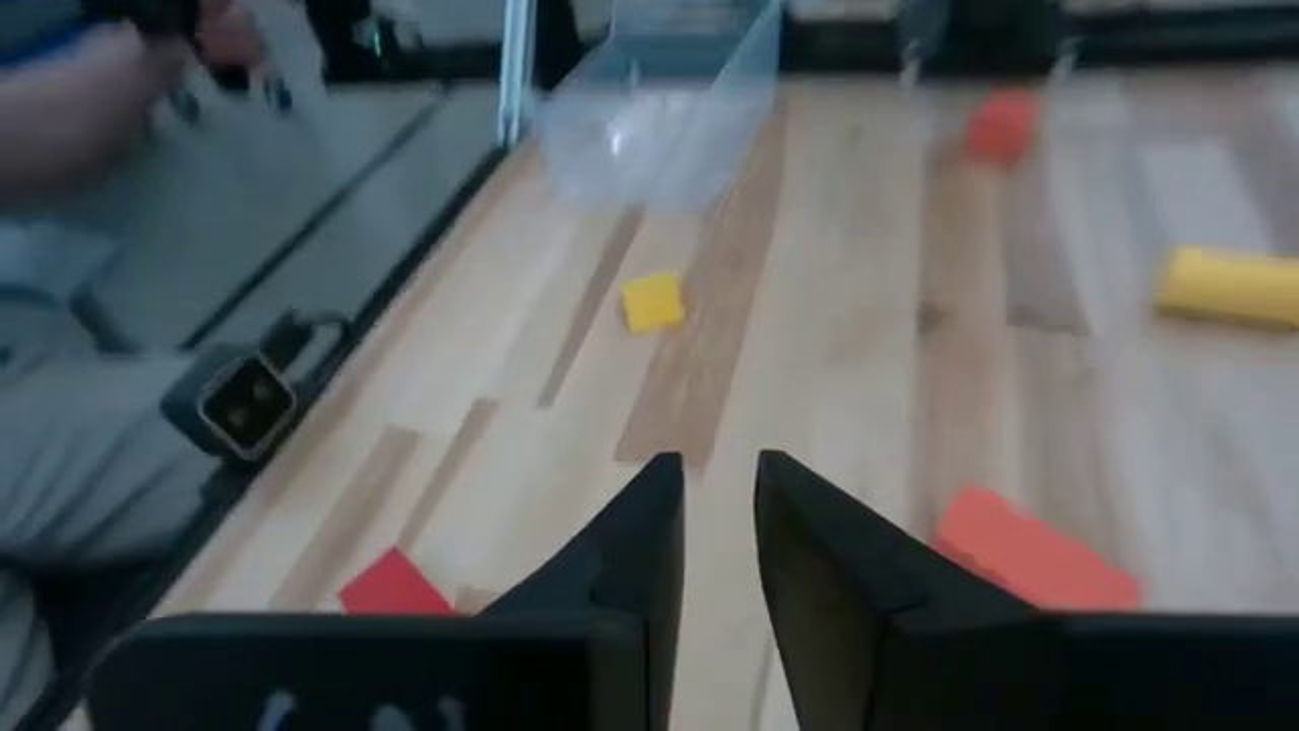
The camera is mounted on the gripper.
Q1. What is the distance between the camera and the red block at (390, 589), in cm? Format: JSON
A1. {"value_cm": 27.1}

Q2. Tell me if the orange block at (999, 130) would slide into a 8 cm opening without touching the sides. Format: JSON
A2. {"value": true}

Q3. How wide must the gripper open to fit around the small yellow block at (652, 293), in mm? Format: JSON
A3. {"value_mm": 33}

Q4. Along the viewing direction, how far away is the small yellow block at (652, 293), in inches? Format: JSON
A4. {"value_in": 14.9}

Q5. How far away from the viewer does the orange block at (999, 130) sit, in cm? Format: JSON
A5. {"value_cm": 42.3}

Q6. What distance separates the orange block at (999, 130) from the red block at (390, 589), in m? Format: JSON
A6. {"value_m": 0.440}

